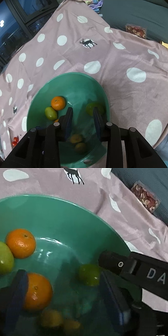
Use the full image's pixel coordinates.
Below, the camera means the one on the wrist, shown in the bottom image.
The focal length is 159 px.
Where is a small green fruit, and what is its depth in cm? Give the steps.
Pixel: (89, 274)
Opposite edges: (86, 285), (90, 263)
Span in the image = √((90 - 86)² + (285 - 263)²) = 22 px
Actual span ≈ 3.2 cm
Distance from the camera = focal length · actual span / span in the image = 159 · 3.2 / 22 = 23.1 cm
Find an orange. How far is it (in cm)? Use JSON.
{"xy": [21, 243], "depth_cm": 20.2}
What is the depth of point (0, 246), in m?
0.185
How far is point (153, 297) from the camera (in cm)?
27.2
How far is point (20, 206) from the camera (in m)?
0.204
